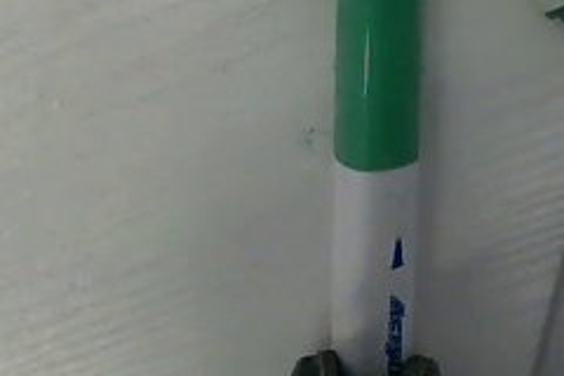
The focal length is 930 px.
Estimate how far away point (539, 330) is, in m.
0.149
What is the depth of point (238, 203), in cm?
14.5
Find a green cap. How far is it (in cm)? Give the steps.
Position in the image: (374, 135)
Endpoints: (336, 58), (418, 60)
Span in the image = sqrt((418 - 336)**2 + (60 - 58)**2) = 82 px
Physical span ~ 1.1 cm
Depth = focal length * physical span / span in the image = 930 * 1.1 / 82 = 12.5 cm
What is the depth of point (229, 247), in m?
0.147
